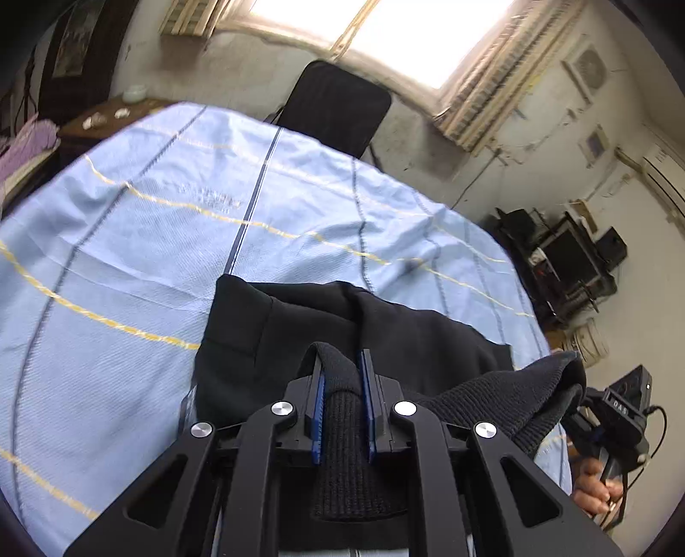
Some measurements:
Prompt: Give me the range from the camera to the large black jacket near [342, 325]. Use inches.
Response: 8.4

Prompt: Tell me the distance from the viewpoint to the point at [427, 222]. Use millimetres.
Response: 485

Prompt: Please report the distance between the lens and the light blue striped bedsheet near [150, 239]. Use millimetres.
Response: 208

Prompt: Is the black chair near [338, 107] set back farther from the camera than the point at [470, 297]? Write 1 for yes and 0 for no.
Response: 1

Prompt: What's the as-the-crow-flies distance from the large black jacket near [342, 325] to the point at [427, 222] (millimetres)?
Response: 356

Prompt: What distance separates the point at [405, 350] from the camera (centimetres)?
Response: 22.2

